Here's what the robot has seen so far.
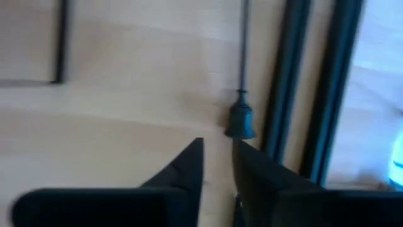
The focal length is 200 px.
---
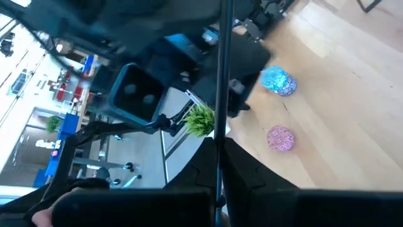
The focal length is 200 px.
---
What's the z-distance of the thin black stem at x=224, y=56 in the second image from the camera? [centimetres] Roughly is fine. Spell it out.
Nine centimetres.
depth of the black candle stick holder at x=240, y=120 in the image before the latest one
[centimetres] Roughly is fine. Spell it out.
Twenty centimetres.
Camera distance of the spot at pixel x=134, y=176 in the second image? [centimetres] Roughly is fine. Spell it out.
Three hundred thirty-one centimetres.
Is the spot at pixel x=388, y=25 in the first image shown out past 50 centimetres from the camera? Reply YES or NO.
NO.
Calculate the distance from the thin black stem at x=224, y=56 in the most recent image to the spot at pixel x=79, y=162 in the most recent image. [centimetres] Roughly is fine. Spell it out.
Three hundred seventy-nine centimetres.
